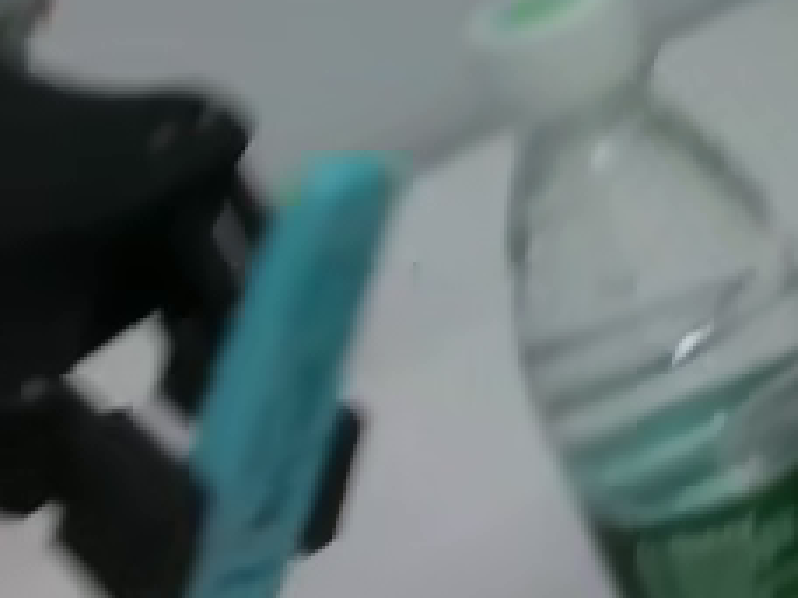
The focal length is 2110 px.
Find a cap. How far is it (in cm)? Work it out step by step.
Pixel: (554, 36)
Endpoints: (488, 72), (636, 8)
Size in the image = √((636 - 488)² + (72 - 8)²) = 161 px
Actual size ≈ 3.0 cm
Distance from the camera = focal length × actual size / size in the image = 2110 × 3.0 / 161 = 39.3 cm
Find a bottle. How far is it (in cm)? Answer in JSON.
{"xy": [680, 358], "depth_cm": 39.5}
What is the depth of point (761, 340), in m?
0.40
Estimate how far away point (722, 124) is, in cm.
79.6
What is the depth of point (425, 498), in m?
0.61
